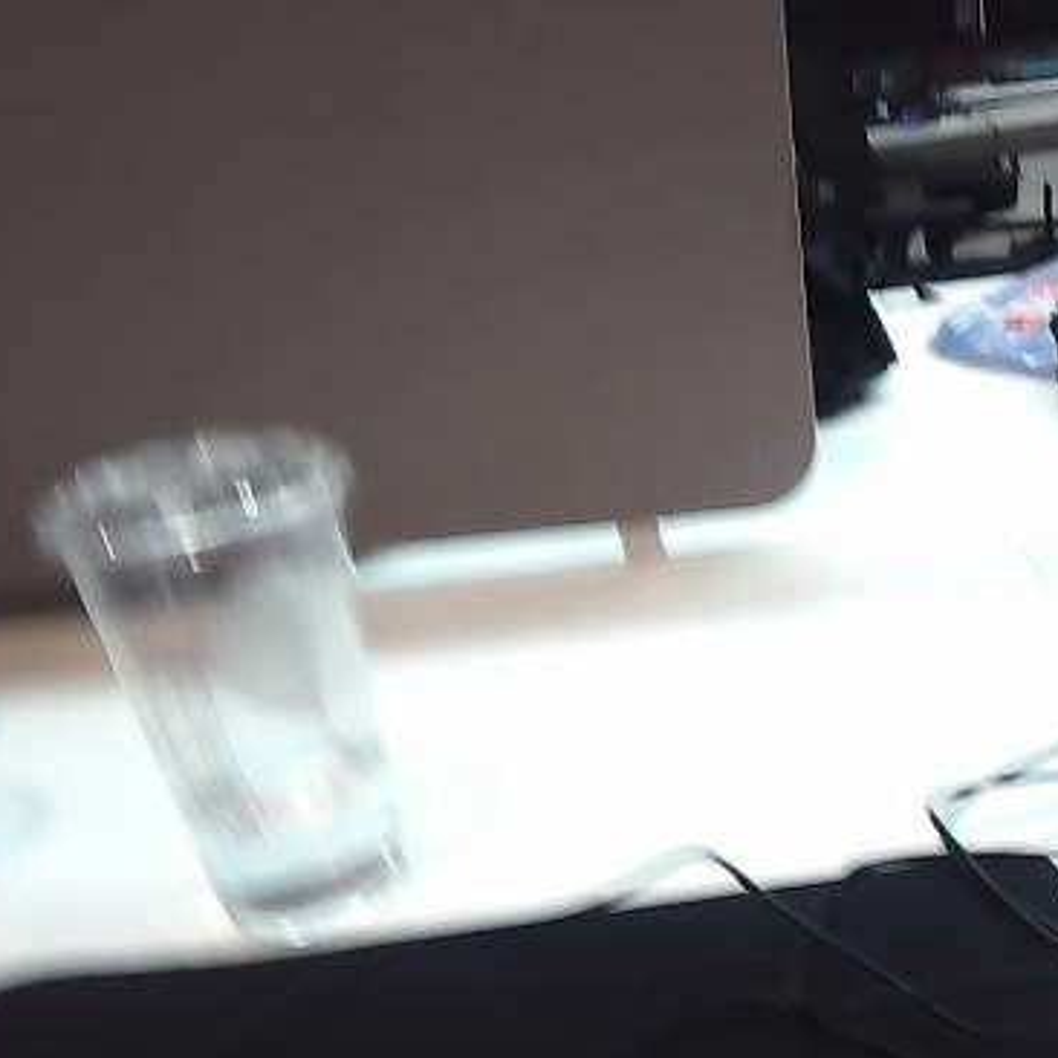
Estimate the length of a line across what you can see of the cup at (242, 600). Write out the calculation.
Actual size ≈ 16.2 cm
Edge pixels: (164, 443), (383, 880)
Size in pixels = sqrt((383 - 164)^2 + (880 - 443)^2) = 489 px
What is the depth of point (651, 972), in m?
0.389
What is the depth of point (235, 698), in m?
0.399
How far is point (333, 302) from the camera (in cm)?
65.0
